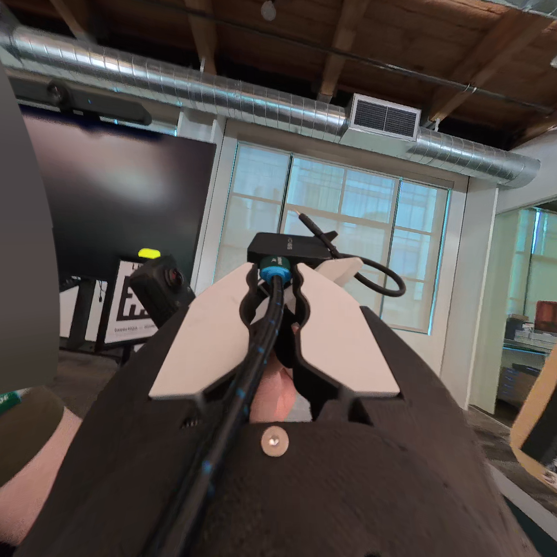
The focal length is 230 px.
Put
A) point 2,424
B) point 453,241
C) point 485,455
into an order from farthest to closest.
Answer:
1. point 453,241
2. point 485,455
3. point 2,424

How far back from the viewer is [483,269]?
2.81 metres

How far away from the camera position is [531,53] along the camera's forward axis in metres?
2.09

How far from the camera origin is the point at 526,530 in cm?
38.4

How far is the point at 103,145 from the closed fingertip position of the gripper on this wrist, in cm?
180.9

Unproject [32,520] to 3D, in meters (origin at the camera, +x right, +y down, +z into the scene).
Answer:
(-0.238, 0.235, 0.226)

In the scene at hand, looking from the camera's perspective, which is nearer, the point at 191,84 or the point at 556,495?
the point at 556,495

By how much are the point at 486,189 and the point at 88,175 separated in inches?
161.78

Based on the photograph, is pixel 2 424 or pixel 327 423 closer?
pixel 327 423

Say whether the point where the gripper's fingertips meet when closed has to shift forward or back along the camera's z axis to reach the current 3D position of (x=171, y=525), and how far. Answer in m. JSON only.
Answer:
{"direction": "back", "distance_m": 0.105}

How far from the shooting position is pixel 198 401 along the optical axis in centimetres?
6.3

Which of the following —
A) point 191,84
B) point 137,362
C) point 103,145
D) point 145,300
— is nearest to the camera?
point 137,362

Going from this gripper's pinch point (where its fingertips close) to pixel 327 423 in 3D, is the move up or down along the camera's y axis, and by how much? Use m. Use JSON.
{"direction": "down", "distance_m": 0.040}

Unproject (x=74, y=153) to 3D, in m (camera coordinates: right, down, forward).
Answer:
(-1.201, -0.735, 1.379)

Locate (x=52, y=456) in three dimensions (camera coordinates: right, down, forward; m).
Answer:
(-0.238, 0.186, 0.245)

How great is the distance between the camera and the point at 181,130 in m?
2.51

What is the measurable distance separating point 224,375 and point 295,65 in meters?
3.41

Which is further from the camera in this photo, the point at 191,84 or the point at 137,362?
the point at 191,84

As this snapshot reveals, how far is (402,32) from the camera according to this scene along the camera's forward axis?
6.841ft

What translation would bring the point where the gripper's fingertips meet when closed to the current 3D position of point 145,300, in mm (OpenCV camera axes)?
(-103, 25, 39)

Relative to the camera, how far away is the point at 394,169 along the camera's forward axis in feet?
10.44

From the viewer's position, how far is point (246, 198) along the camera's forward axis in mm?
3048

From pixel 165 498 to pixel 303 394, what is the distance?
0.04 m

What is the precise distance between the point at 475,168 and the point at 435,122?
67.9 cm

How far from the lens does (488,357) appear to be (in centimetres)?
286.1

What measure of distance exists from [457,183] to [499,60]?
158.3 cm

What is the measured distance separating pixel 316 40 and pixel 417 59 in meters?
1.00
